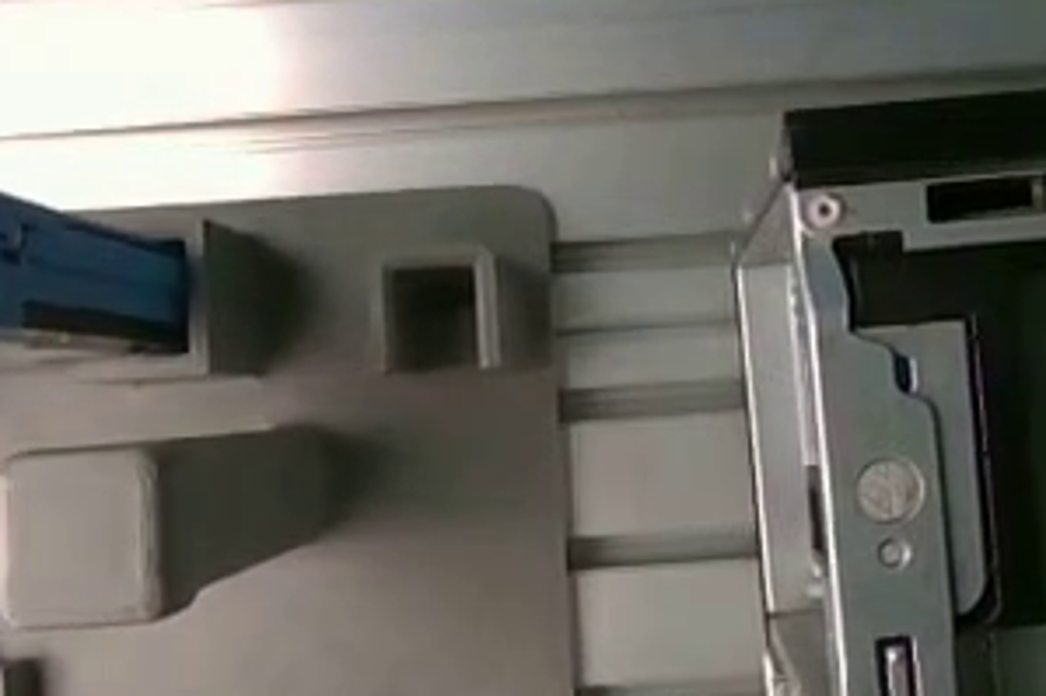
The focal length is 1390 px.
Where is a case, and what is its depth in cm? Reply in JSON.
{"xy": [848, 508], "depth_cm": 20.0}
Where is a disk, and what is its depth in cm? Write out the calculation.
Position in the image: (19, 257)
Edges: (12, 332), (26, 200)
Size in the image = sqrt((26 - 12)**2 + (332 - 200)**2) = 133 px
Actual size ~ 2.4 cm
Depth = focal length * actual size / size in the image = 1390 * 2.4 / 133 = 25.1 cm
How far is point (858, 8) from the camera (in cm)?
37.7
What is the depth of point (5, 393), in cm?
36.4
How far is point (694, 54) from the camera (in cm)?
37.7
